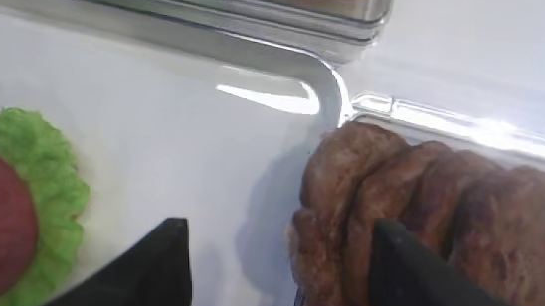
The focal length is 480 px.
The approach-axis offset between the TCP and the brown patty at pixel (509, 229) is 7.2 cm.
From the hand's current position, the brown patty at pixel (509, 229) is to the right.
